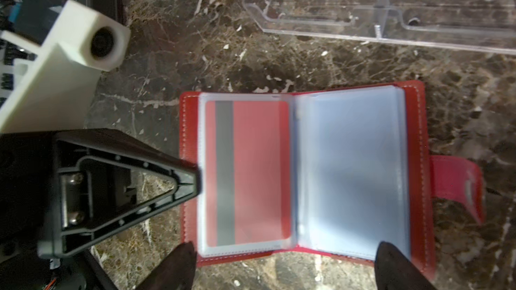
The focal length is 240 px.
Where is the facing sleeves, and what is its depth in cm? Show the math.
Position in the image: (349, 172)
Endpoints: (298, 174), (408, 172)
Apparent size = sqrt((408 - 298)**2 + (174 - 172)**2) = 110 px
True size ~ 6.8 cm
Depth = focal length * true size / apparent size = 240 * 6.8 / 110 = 14.8 cm
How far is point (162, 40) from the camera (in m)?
0.276
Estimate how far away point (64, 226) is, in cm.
12.9
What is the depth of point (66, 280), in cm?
30.1
